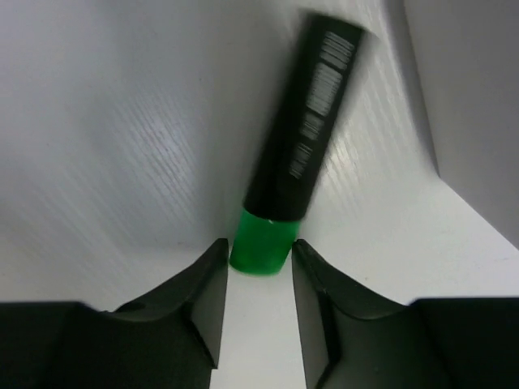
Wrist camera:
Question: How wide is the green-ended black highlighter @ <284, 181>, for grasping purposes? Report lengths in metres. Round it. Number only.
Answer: 0.02

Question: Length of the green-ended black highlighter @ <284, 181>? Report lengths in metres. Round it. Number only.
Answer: 0.10

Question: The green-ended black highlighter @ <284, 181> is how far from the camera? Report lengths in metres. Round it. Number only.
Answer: 0.12

